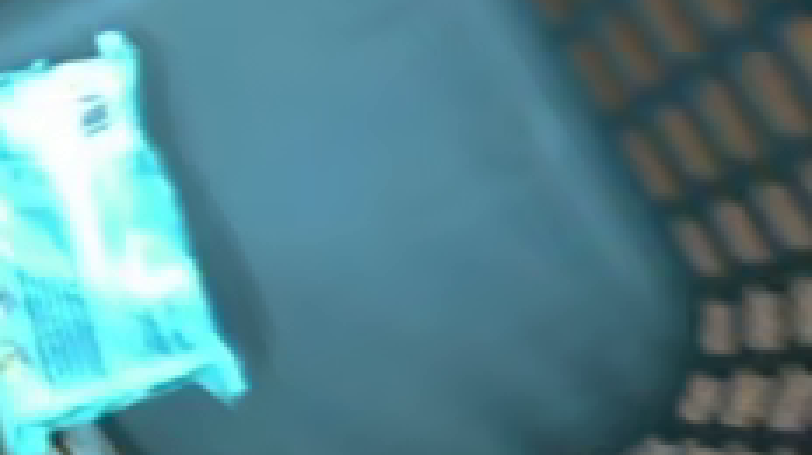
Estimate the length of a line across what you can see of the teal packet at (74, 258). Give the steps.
Actual size ≈ 11.2 cm
Edges: (14, 75), (124, 408)
Size in pixels = √((124 − 14)² + (408 − 75)²) = 351 px
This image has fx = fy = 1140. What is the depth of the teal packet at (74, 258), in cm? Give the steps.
Depth = focal length × actual size ÷ size in pixels = 1140 × 11.2 ÷ 351 = 36.4 cm
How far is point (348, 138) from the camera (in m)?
0.398
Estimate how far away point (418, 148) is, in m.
0.401
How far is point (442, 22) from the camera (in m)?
0.411
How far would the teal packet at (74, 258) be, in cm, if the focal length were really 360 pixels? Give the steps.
Depth = focal length × actual size ÷ size in pixels = 360 × 11.2 ÷ 351 = 11.5 cm
